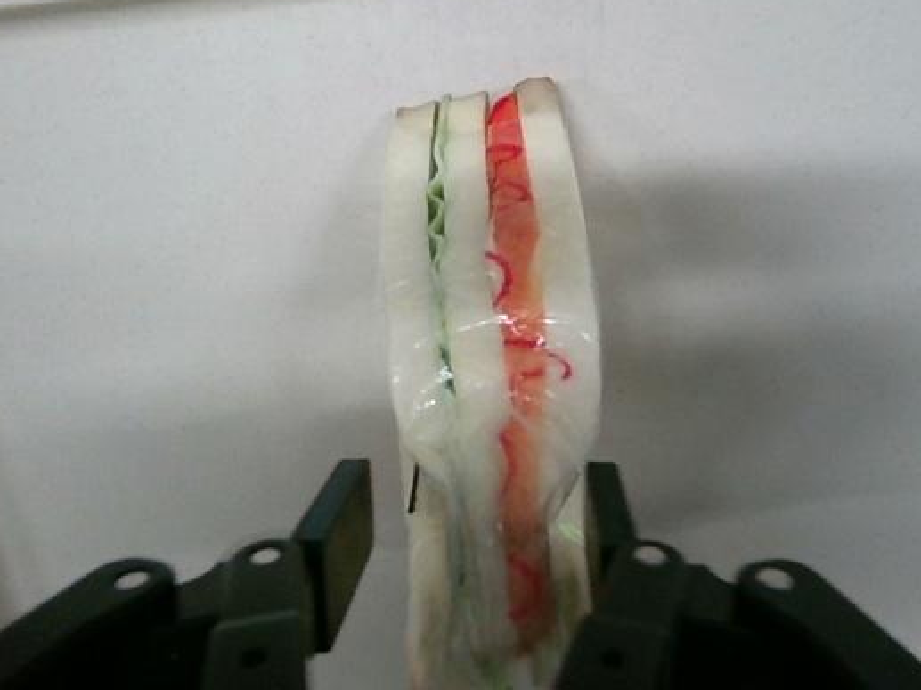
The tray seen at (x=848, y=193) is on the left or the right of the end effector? right
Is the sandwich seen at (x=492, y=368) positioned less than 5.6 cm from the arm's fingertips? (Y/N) Y
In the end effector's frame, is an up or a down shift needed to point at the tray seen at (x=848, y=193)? Go up.
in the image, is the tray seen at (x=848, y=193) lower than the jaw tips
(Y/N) N.
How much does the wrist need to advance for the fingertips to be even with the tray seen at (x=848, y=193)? About 2.1 in, forward only.
